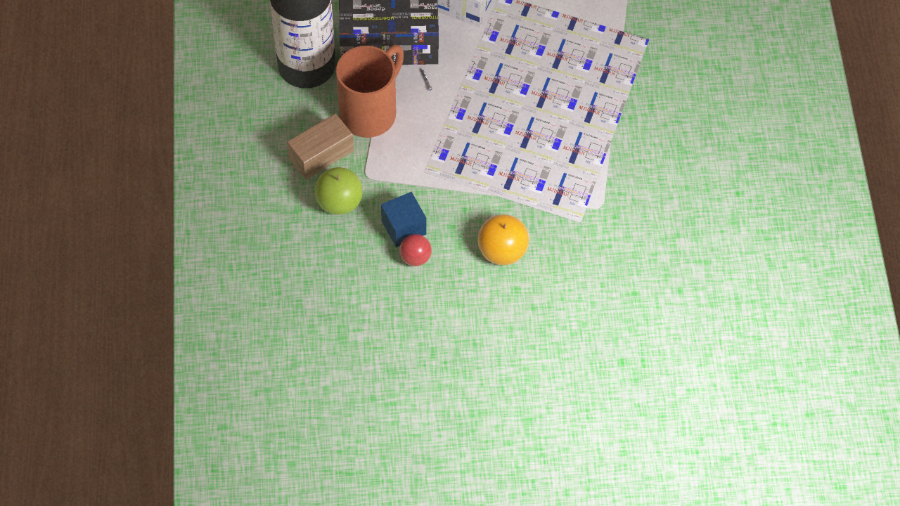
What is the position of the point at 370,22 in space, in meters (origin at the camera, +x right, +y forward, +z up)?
(-0.101, 2.345, 0.295)

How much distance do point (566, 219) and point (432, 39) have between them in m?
0.293

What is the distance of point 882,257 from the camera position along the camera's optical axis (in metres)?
2.280

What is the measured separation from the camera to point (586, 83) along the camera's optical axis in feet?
7.850

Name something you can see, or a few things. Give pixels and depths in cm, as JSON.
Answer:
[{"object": "mug", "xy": [368, 78], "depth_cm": 235.4}, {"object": "box", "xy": [391, 27], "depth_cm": 234.2}]

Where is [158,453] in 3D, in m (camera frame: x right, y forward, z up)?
(-0.458, 2.875, -0.316)

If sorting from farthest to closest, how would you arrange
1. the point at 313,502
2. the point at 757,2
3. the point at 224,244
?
the point at 757,2, the point at 224,244, the point at 313,502

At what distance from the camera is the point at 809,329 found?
2.231 metres

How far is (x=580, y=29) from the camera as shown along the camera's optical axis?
243.4 cm

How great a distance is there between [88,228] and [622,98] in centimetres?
108.5

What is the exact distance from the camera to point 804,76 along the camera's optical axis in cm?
240.6

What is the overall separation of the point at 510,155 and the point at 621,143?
0.144 meters

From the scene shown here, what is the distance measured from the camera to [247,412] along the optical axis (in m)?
2.167

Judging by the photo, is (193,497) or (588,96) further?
(588,96)

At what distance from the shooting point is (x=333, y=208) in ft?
7.419

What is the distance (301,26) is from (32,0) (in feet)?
3.869

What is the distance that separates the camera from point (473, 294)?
2.246 meters

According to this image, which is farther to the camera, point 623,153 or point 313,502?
point 623,153
